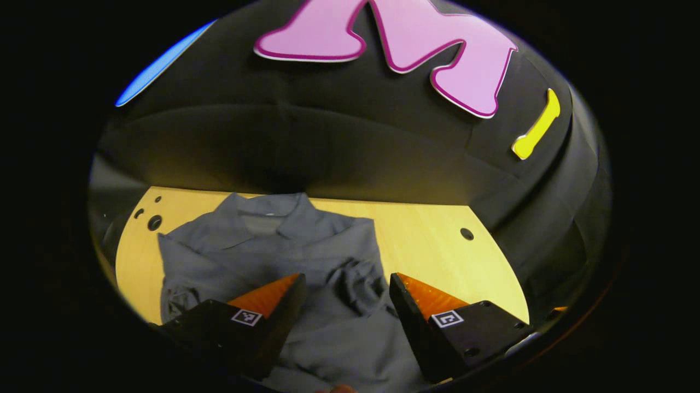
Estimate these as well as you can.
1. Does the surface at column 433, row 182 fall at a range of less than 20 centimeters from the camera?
no
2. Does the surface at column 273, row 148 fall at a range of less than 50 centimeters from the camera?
yes
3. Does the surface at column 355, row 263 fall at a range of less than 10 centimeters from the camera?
no
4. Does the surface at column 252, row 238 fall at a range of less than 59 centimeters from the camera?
yes
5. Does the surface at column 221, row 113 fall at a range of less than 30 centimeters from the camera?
yes
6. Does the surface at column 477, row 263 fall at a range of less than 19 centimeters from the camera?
no
